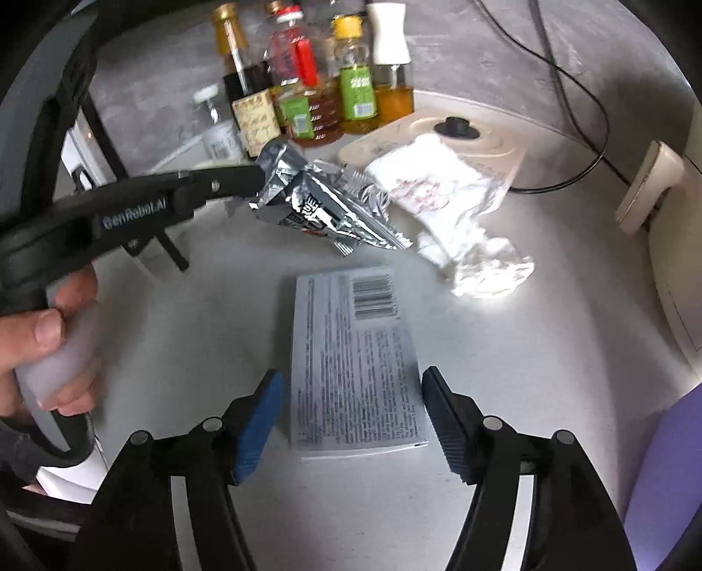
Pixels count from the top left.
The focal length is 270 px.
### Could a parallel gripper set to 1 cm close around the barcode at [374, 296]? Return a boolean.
False

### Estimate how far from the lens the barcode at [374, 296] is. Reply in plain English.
The depth is 15.3 cm.

